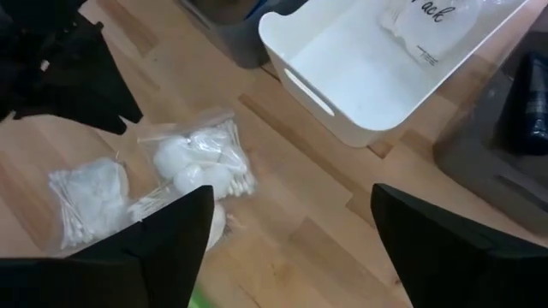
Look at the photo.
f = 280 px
How far must the arm move sideways so the gripper is aligned with the white tray at 359,85? 7.8 cm to the right
How far must the jaws travel forward to reach the level of the white tray at 359,85? 19.4 cm
State the up/down offset of the white tray at 359,85 from the gripper's pointing line in the gripper's frame. 2.0 cm up
